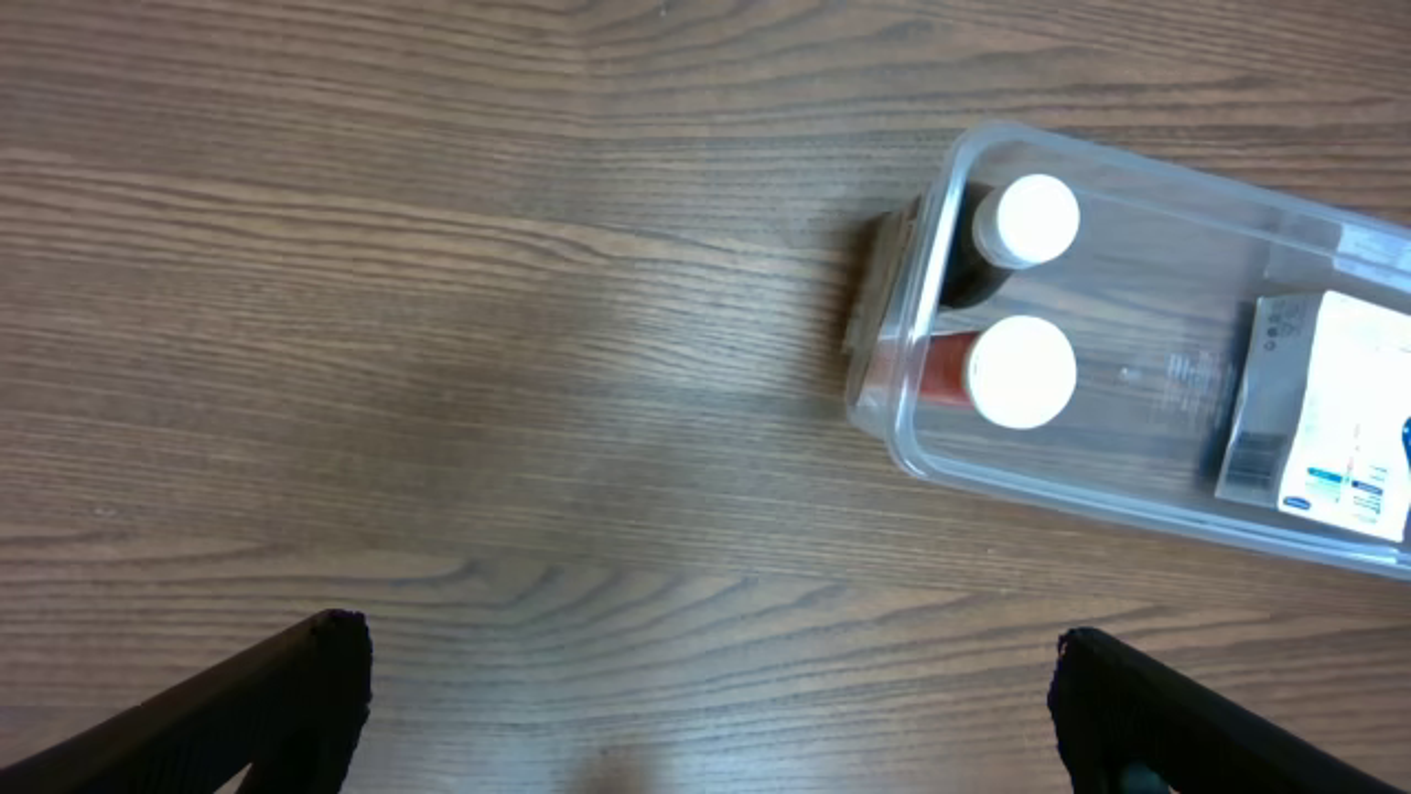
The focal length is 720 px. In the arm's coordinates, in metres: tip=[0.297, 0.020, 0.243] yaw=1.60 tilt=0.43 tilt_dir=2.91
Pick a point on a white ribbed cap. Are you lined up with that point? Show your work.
White ribbed cap: at (1026, 217)
Going straight down, the gripper lands at: (642, 449)
Error right in the image ≈ 0.123 m
Error up in the image ≈ 0.090 m
Image right, in the arm's axes = (cos(yaw), sin(yaw)) = (cos(1.60), sin(1.60)) = (-0.029, 1.000)
Image up, in the arm's axes = (-sin(yaw), cos(yaw)) = (-1.000, -0.029)
Move = error right × image right + error up × image up = 0.123 × (-0.029, 1.000) + 0.090 × (-1.000, -0.029) = (-0.094, 0.120) m
Target = tip + move = (0.297, 0.020) + (-0.094, 0.120) = (0.203, 0.140) m
Distance to move = √((-0.094)² + 0.120²) = 0.152 m
Lined up (within 0.02 m)? 0.152 ≥ 0.02, so no
